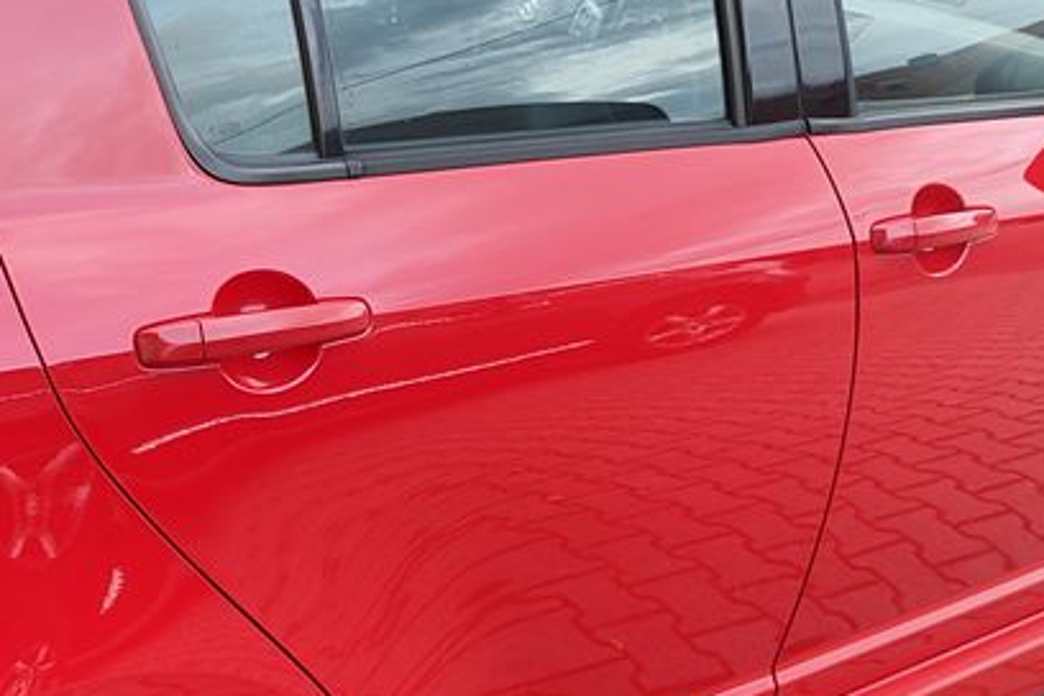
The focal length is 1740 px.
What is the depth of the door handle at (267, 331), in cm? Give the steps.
Opposite edges: (134, 351), (371, 315)
Real size ≈ 18.8 cm
Size in the image = √((371 - 134)² + (351 - 315)²) = 240 px
Distance = focal length × real size / size in the image = 1740 × 18.8 / 240 = 136.3 cm
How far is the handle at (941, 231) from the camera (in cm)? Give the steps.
Opposite edges: (869, 240), (996, 226)
Real size ≈ 13.6 cm
Size in the image = √((996 - 869)² + (240 - 226)²) = 128 px
Distance = focal length × real size / size in the image = 1740 × 13.6 / 128 = 184.9 cm
